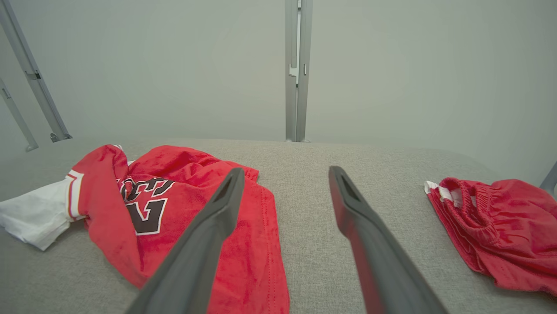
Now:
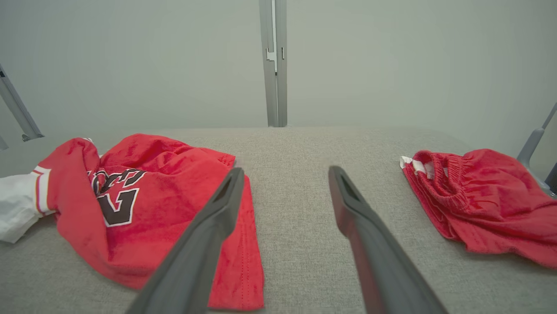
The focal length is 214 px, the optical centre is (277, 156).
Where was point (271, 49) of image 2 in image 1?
[294, 65]
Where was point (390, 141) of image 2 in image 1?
[413, 163]
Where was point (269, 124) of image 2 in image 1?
[287, 139]
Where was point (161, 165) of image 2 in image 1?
[188, 176]
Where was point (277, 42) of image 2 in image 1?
[300, 58]
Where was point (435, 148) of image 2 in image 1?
[460, 174]
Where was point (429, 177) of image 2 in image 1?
[456, 205]
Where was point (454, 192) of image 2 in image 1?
[484, 224]
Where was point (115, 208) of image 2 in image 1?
[144, 217]
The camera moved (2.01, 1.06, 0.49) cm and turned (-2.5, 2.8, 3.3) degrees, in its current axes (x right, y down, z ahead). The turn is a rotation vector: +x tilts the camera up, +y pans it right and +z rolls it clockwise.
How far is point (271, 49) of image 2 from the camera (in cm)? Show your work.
Same point in image 1: (294, 65)
Lens distortion: small
Corrected for the turn = (294, 65) rotated by (2.5, -2.8, -3.3) degrees = (278, 53)
Disparity in x = 278 - 271 = 7 px, too small to triangulate
Depth by eye ~ 67.4 cm
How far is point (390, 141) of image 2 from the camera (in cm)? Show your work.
Same point in image 1: (413, 163)
Lens distortion: small
Corrected for the turn = (413, 163) rotated by (2.5, -2.8, -3.3) degrees = (399, 146)
Disparity in x = 399 - 390 = 9 px, too small to triangulate
Depth by eye ~ 40.7 cm
